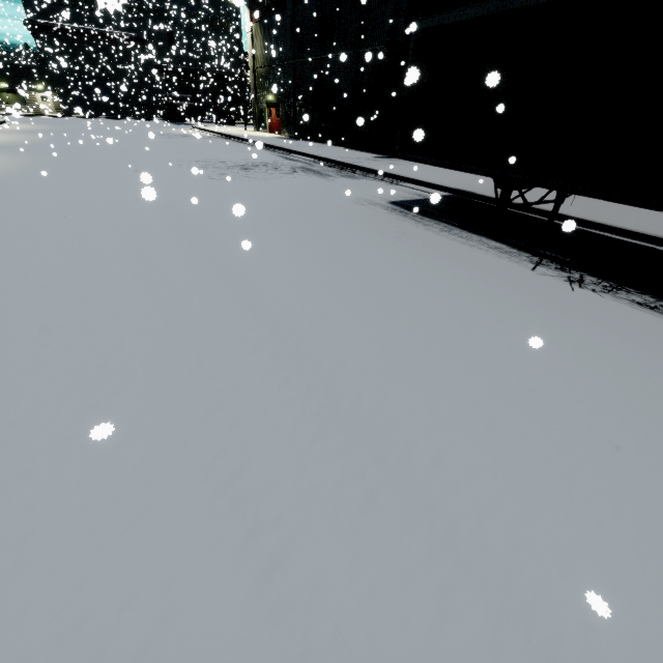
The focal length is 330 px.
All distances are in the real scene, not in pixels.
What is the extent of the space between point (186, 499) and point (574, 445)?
9.52ft

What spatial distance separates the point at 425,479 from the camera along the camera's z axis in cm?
232

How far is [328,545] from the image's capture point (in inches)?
76.1

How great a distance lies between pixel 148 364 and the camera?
3195 millimetres

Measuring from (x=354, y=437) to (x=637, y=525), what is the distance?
189 cm

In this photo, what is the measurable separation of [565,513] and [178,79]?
208 feet

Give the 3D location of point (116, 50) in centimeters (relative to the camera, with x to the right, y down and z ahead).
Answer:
(-2784, -3643, 4294)

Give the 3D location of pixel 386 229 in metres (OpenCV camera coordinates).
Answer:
(1.25, -2.30, 7.46)

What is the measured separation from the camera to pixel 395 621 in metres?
1.66

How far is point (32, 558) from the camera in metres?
1.81

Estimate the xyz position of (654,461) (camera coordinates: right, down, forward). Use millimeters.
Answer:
(2475, 997, 2543)

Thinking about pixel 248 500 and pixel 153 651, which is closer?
pixel 153 651

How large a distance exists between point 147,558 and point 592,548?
8.49 feet

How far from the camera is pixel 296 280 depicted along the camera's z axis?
495 cm

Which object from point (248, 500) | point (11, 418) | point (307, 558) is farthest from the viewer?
point (11, 418)

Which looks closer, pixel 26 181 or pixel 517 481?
pixel 517 481

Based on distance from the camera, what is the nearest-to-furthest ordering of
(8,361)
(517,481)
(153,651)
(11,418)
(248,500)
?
(153,651) → (248,500) → (517,481) → (11,418) → (8,361)

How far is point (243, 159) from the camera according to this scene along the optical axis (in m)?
16.6

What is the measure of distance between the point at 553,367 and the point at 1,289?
264 inches

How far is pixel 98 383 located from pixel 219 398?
110 centimetres

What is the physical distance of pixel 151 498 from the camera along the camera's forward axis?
2117 millimetres

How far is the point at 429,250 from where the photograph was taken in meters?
6.40

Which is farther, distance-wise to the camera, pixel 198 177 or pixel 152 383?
pixel 198 177
